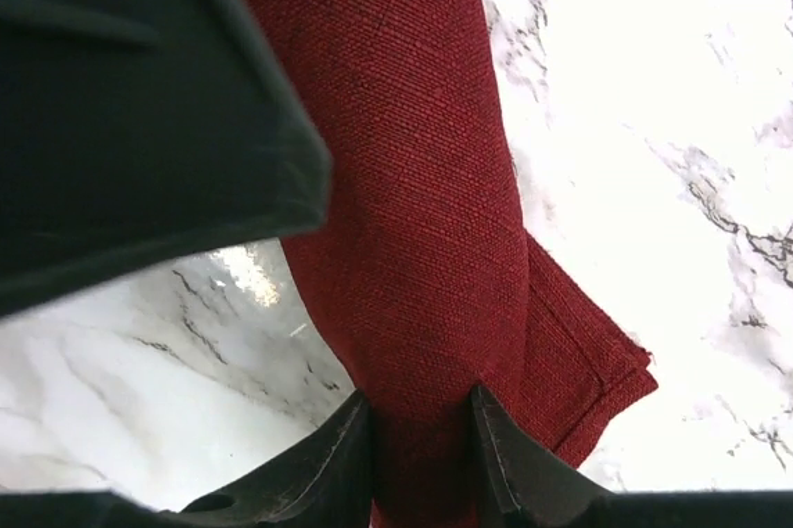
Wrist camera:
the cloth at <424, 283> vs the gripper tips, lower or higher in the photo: higher
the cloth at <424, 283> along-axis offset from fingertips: 0.006 m
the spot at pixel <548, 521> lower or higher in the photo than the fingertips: lower
